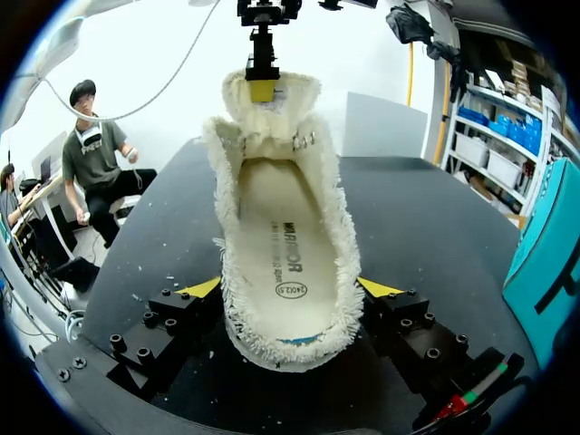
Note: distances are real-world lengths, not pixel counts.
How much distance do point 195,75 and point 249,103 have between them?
4.587 feet

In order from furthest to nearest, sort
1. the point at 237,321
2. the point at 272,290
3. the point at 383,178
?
1. the point at 383,178
2. the point at 272,290
3. the point at 237,321

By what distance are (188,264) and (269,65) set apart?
170 mm

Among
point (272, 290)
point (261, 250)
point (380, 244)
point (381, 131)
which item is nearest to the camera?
point (272, 290)

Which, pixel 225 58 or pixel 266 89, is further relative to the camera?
pixel 225 58

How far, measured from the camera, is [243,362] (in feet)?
0.267

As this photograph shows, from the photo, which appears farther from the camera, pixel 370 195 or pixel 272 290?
pixel 370 195

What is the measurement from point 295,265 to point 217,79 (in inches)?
58.34

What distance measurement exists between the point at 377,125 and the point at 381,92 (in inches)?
59.99

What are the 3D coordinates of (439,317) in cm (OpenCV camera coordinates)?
(11.2, 7.7, 9.5)

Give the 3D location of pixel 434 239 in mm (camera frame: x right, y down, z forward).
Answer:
(160, 28, 170)

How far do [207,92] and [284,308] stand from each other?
1504 millimetres

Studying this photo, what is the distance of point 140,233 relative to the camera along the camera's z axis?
0.165m

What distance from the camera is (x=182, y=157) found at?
0.392 meters

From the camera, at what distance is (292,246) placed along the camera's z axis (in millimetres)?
128

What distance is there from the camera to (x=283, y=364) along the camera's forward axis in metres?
0.060

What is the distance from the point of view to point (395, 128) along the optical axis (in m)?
0.377

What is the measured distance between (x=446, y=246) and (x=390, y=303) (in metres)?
0.157

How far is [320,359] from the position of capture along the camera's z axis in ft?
0.202

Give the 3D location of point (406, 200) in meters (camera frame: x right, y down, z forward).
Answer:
(0.164, -0.020, 0.238)

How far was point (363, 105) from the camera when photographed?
1.074ft

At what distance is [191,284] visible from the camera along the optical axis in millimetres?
123

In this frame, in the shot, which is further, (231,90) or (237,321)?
(231,90)
